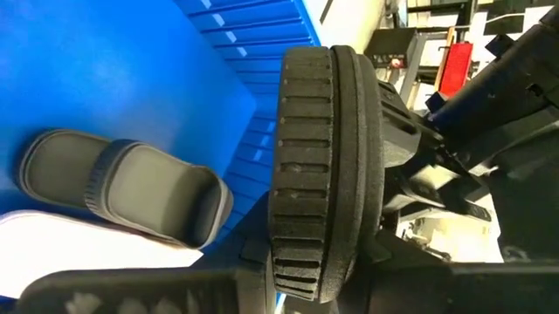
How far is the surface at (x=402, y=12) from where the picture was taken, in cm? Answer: 386.2 cm
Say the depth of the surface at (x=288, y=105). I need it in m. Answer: 0.076 m
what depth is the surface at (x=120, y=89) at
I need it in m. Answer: 0.378 m
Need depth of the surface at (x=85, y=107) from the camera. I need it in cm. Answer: 34.7 cm
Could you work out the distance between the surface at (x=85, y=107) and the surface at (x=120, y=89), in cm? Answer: 5.0 cm
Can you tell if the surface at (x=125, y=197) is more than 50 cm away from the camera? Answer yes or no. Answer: No
